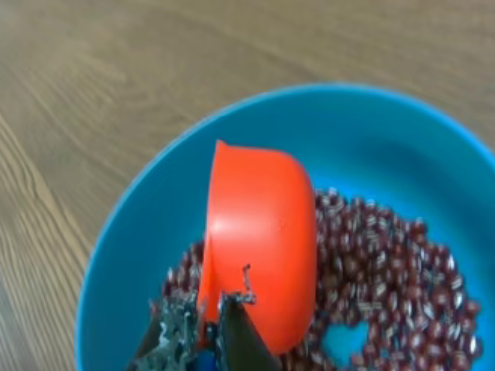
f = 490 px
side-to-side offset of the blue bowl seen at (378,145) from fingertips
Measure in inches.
right by 2.8
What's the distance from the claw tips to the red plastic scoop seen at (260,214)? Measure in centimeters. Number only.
3.7
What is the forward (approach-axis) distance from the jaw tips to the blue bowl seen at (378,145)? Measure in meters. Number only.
0.125
